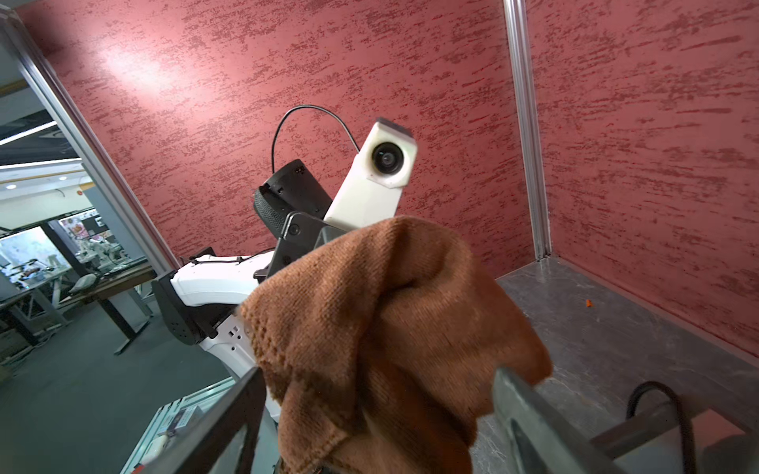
Operator: Depth estimate for the brown cloth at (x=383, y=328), please.
(A) 10.6 centimeters (B) 18.6 centimeters
Robot: A
Operator: side-to-side offset of the brown cloth from fingertips
In cm, please.
Robot: 0.3 centimeters to the right
